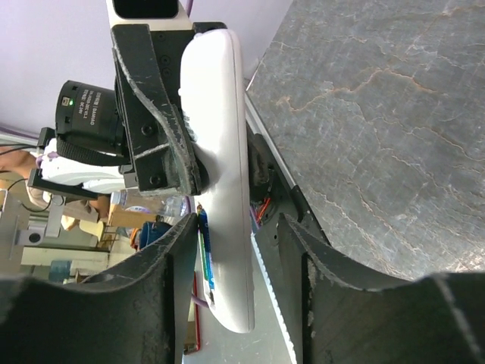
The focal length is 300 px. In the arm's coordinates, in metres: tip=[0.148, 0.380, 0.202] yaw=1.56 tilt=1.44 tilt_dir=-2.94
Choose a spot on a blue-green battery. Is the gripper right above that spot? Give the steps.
Blue-green battery: at (205, 254)
Going straight down, the gripper lands at: (436, 254)
Error right in the image ~ -0.005 m
Error up in the image ~ -0.018 m
Image right, in the arm's axes = (cos(yaw), sin(yaw)) = (cos(1.56), sin(1.56)) = (0.011, 1.000)
Image up, in the arm's axes = (-sin(yaw), cos(yaw)) = (-1.000, 0.011)
Move = error right * image right + error up * image up = -0.005 * (0.011, 1.000) + (-0.018) * (-1.000, 0.011) = (0.018, -0.005) m
Target = tip + move = (0.148, 0.380) + (0.018, -0.005) = (0.166, 0.375) m
Distance to move = sqrt(0.018**2 + (-0.005)**2) = 0.019 m
Lined up (within 0.02 m)? 0.019 < 0.02, so yes
